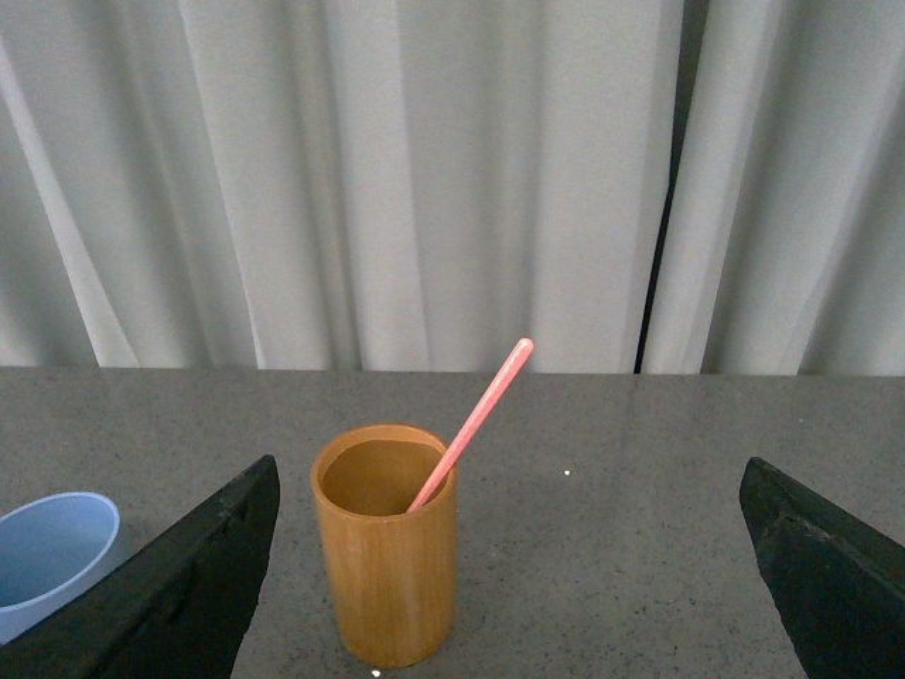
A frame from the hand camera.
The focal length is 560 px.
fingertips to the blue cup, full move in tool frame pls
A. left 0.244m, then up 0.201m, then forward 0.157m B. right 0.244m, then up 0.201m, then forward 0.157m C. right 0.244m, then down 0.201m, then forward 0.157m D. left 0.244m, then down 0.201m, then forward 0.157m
D
